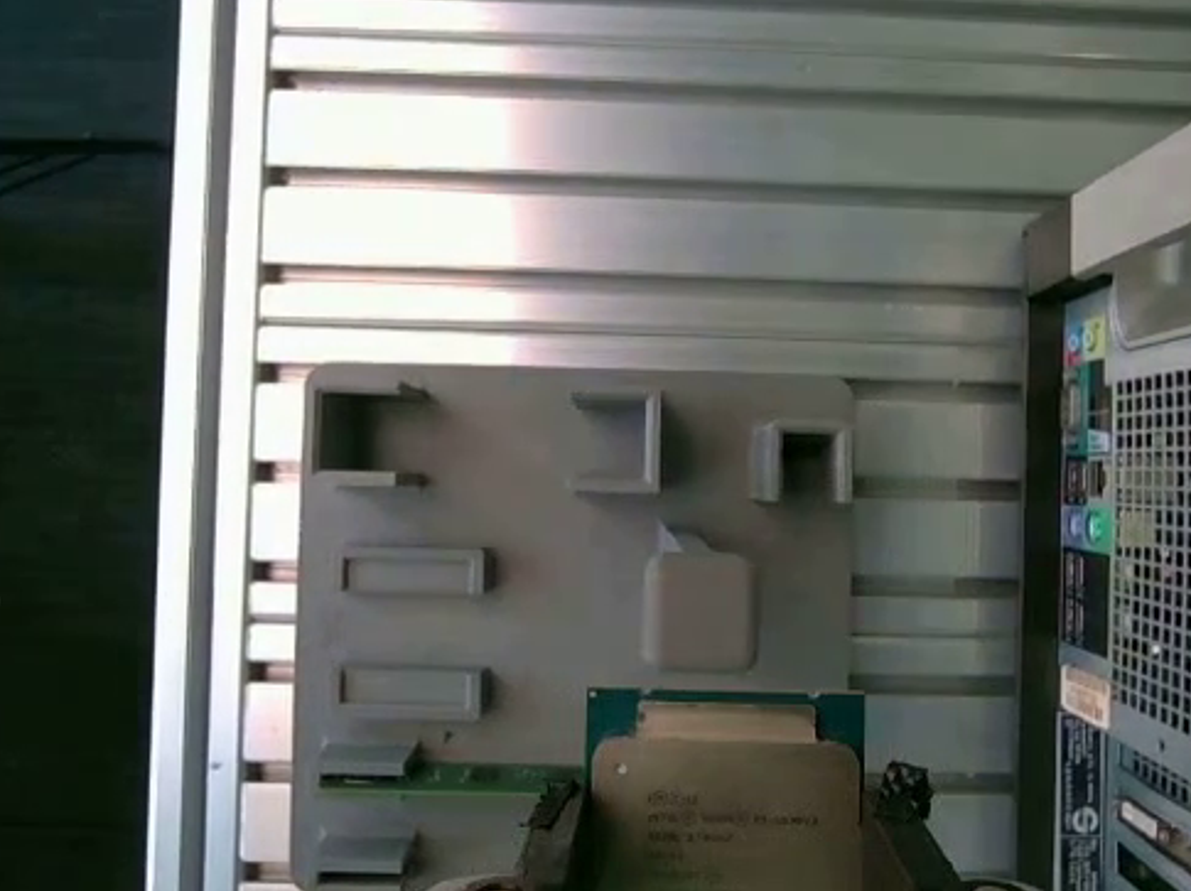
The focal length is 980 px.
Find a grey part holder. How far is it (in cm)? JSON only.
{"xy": [497, 600], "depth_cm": 38.2}
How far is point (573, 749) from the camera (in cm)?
38.3
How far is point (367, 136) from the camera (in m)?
0.393
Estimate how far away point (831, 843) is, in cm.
15.3
